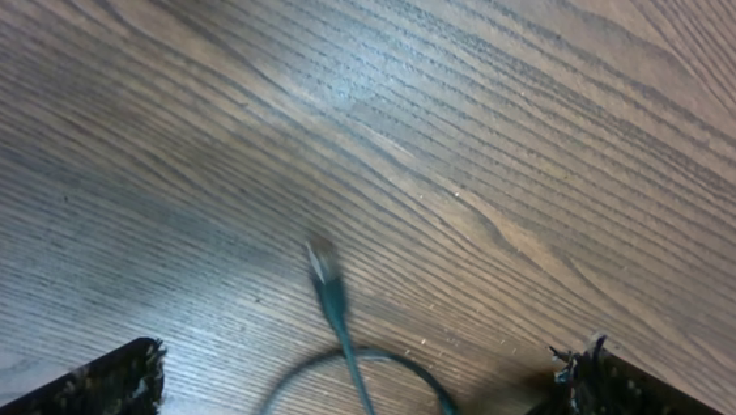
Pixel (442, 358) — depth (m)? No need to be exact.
0.25 m
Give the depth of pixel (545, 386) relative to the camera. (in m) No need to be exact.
0.28 m
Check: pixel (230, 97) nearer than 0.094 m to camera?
no
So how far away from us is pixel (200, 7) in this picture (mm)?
163 mm
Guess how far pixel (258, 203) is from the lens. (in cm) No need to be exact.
19 cm
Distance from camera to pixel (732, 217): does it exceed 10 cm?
yes
